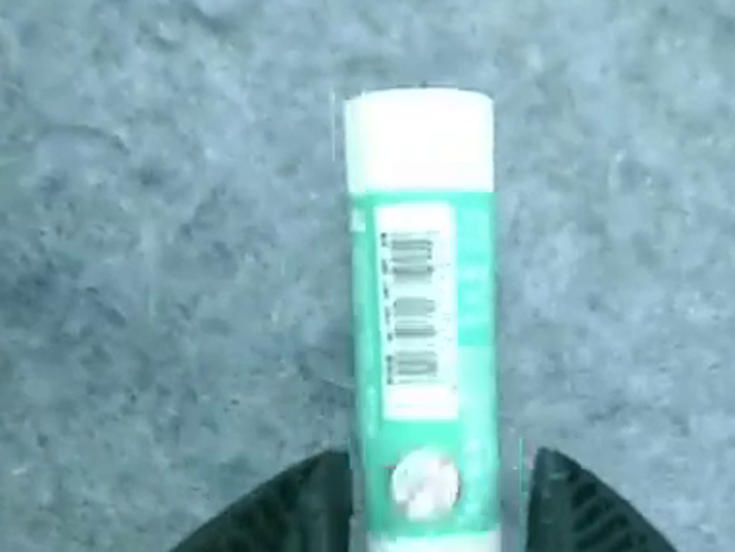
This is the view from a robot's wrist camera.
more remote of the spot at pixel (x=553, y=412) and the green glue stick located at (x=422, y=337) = The spot at pixel (x=553, y=412).
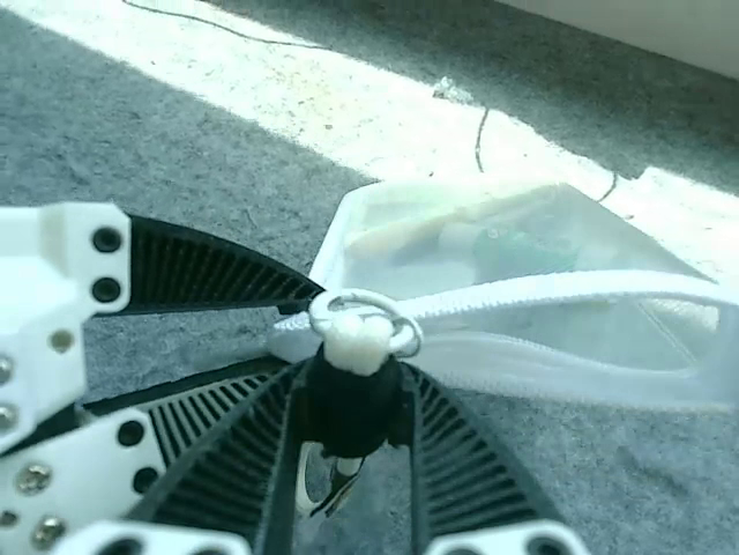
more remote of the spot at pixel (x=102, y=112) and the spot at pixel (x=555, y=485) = The spot at pixel (x=102, y=112).
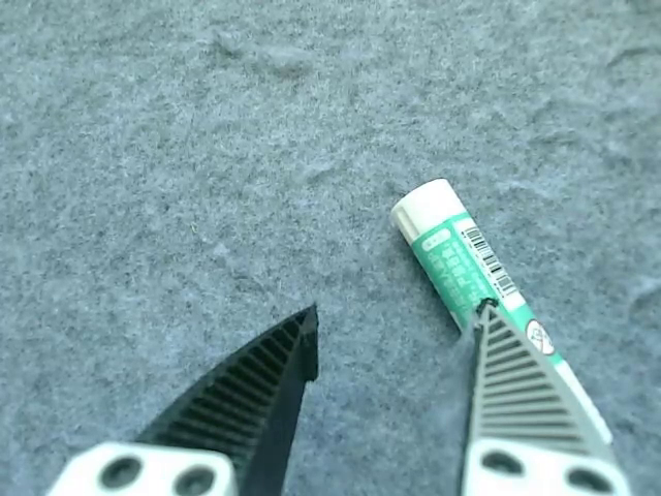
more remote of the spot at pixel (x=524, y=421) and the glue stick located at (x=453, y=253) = The glue stick located at (x=453, y=253).
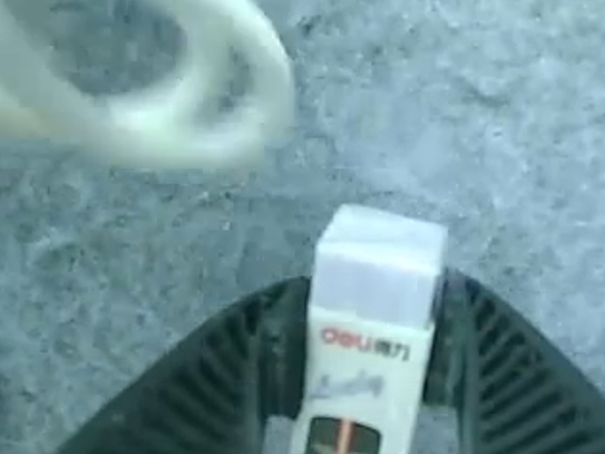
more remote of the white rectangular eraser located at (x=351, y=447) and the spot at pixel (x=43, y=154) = The spot at pixel (x=43, y=154).
